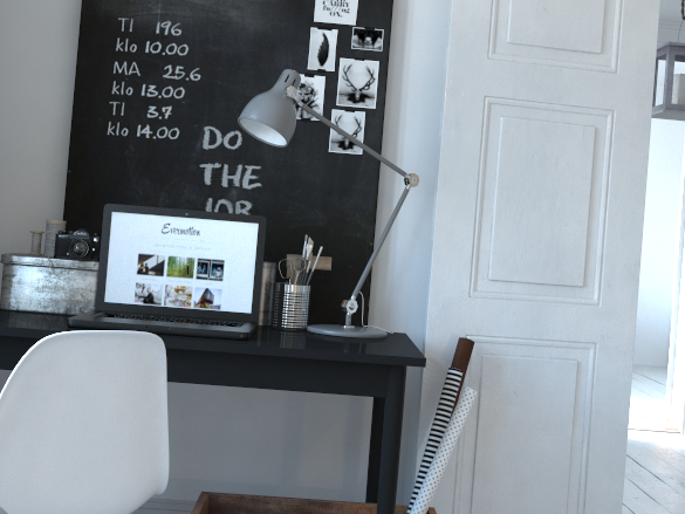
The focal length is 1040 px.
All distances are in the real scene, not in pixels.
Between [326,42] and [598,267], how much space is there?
1.09 metres

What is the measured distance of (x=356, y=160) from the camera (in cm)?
319

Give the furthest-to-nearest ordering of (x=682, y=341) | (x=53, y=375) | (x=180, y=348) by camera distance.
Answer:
(x=682, y=341)
(x=180, y=348)
(x=53, y=375)

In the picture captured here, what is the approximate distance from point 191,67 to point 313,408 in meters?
1.12

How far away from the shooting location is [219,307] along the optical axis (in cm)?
286

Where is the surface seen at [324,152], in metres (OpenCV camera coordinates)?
(-0.05, -0.32, 3.19)

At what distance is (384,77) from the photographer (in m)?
3.19

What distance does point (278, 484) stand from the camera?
3.26 m

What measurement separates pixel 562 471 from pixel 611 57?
1276mm

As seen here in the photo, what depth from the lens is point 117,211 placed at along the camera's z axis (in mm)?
2852

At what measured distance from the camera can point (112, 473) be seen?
6.69 feet

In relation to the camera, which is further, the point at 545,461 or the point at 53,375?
the point at 545,461

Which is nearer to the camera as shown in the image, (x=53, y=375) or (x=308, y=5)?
(x=53, y=375)

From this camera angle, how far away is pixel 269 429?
3258mm

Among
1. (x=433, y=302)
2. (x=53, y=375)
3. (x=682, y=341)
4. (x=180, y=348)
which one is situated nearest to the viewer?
(x=53, y=375)

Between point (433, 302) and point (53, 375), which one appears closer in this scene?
point (53, 375)

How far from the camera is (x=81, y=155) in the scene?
317cm

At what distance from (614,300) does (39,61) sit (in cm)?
192

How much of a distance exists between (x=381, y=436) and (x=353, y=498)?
0.33 metres

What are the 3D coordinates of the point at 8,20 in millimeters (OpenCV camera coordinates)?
(-1032, -733, 3221)

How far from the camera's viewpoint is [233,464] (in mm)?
3258

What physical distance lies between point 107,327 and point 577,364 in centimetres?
145

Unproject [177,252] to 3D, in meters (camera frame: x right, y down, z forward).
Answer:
(-0.45, -0.01, 2.86)
